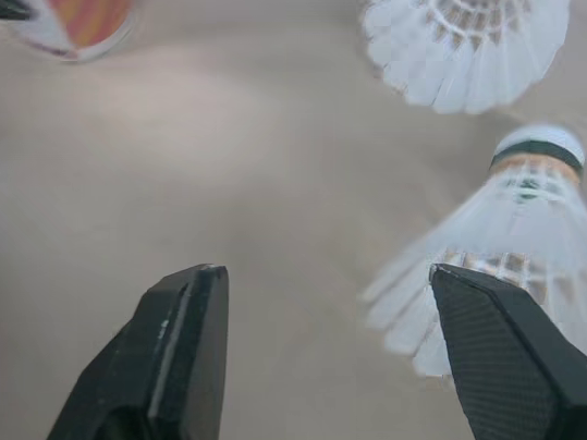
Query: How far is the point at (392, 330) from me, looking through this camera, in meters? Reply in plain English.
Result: The z-distance from the camera to the point at (392, 330) is 0.131 m.
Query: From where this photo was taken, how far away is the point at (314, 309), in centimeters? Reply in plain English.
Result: The distance from the camera to the point at (314, 309) is 14.0 cm.
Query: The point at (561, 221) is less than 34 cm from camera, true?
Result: yep
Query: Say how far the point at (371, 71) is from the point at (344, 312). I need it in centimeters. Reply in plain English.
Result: A straight line from the point at (371, 71) to the point at (344, 312) would be 10.9 cm long.
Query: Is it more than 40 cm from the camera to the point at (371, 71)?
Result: nope
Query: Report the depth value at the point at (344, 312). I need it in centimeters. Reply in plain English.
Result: In this image, the depth of the point at (344, 312) is roughly 13.8 cm.
